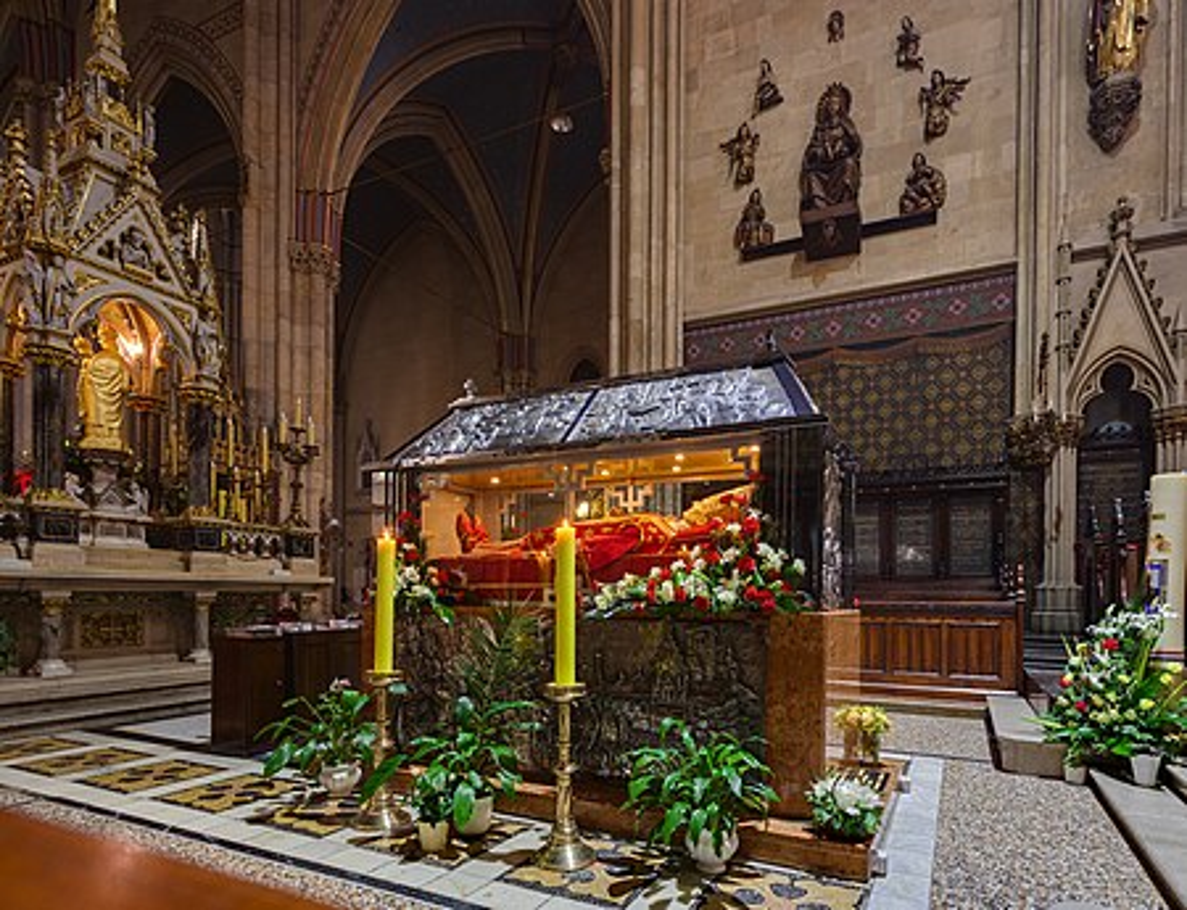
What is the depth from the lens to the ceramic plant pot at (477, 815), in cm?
317.6
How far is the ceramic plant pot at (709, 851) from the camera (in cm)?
281.2
